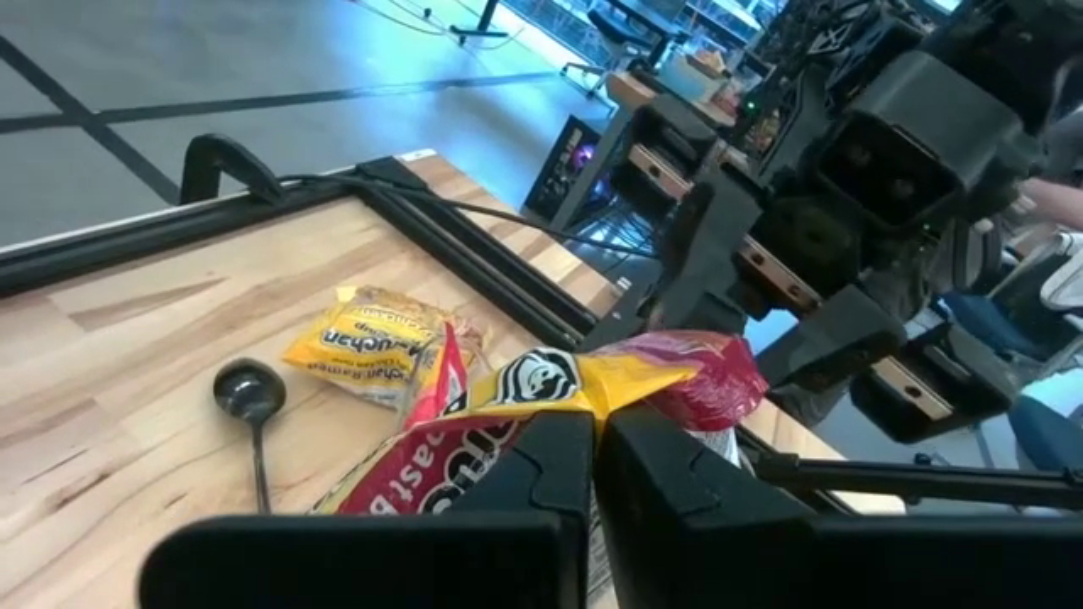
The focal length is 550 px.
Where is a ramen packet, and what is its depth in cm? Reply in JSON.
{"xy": [378, 339], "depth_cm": 40.0}
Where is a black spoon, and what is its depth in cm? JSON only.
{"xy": [249, 388], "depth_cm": 36.8}
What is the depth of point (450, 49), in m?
3.821
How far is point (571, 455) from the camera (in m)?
0.072
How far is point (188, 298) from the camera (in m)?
0.412
